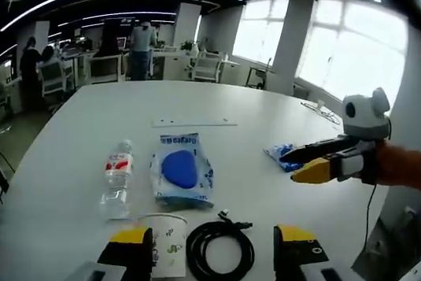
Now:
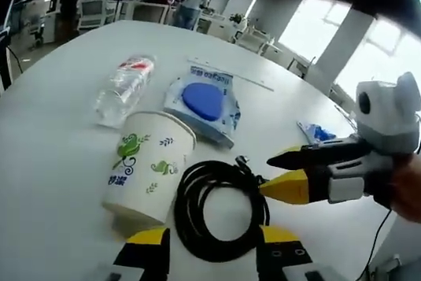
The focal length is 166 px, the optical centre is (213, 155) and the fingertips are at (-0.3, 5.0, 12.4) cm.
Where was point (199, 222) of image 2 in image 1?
[206, 266]
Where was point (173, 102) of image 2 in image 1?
[158, 184]
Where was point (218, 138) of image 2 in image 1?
[200, 204]
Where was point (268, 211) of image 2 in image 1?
[252, 243]
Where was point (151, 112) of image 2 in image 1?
[153, 215]
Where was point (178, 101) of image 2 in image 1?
[161, 180]
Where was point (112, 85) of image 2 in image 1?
[106, 184]
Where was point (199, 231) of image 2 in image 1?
[207, 272]
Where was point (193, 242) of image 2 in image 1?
[206, 279]
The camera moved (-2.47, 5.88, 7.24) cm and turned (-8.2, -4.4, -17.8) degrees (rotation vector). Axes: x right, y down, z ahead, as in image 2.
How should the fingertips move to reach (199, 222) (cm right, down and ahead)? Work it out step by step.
Match in image 1: (206, 266)
Lens distortion: too large to triangulate
Estimated depth ≈ 14.3 cm
Right of the camera ≈ -1.2 cm
Down from the camera ≈ 6.2 cm
From the fingertips = (right, down, depth) − fingertips = (-1.2, 6.2, 14.3) − (-0.3, 5.0, 12.4) = (-0.9, 1.2, 1.9) cm
Would closing now pinch that exact spot? no
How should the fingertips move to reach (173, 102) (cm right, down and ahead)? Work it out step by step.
Match in image 1: (158, 184)
Lens distortion: too large to triangulate
Estimated depth ≈ 23.0 cm
Right of the camera ≈ -5.8 cm
Down from the camera ≈ -7.7 cm
From the fingertips = (right, down, depth) − fingertips = (-5.8, -7.7, 23.0) − (-0.3, 5.0, 12.4) = (-5.5, -12.7, 10.6) cm
Would closing now pinch that exact spot? no
